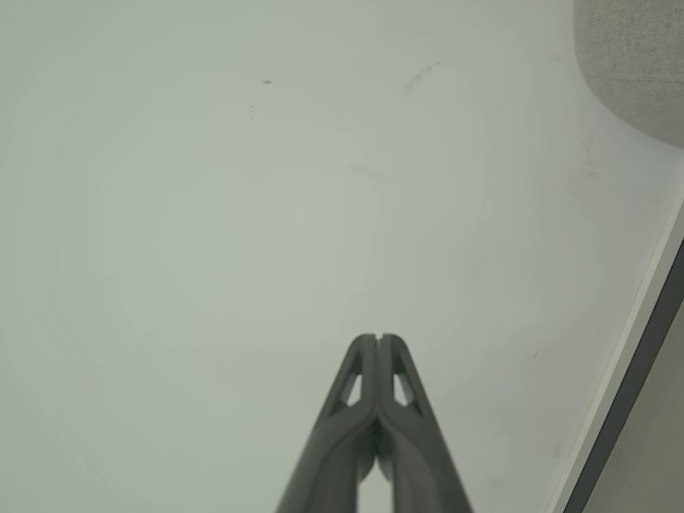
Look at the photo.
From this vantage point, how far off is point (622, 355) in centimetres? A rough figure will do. 62
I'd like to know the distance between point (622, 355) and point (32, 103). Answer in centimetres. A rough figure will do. 84
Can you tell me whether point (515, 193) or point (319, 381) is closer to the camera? point (515, 193)
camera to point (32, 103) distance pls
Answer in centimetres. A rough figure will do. 54
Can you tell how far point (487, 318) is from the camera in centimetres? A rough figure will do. 61
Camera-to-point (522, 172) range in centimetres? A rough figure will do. 54
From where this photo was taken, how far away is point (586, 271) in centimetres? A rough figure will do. 58
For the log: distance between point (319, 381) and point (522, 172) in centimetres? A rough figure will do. 41
